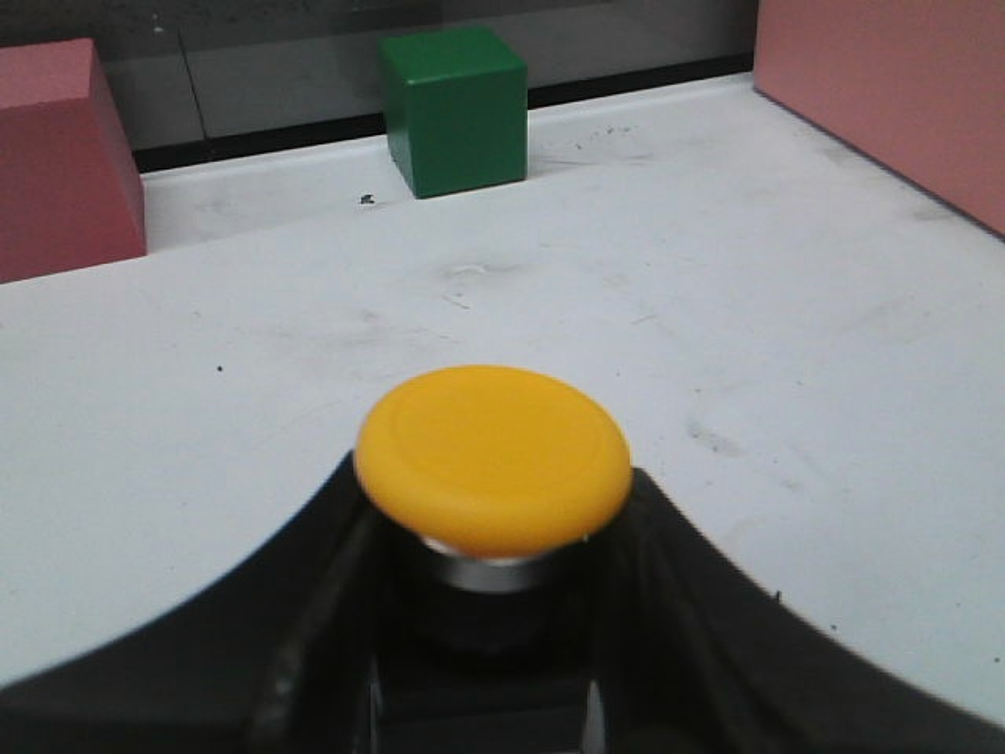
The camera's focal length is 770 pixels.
Would the button make it through a 2 cm-wide passage?
Options: Yes | No
No
Estimate how far the button at (x=497, y=462) lies from the red cube at (x=71, y=187) in the physical scene.
Options: 11.9 cm | 22.3 cm
22.3 cm
From the camera, how far is the green cube at (x=456, y=82)?
Options: 58.1 cm | 29.0 cm | 116.4 cm | 233.2 cm
29.0 cm
Guess how far the button is from the lens.
Options: 21.4 cm | 44.4 cm | 10.3 cm
10.3 cm
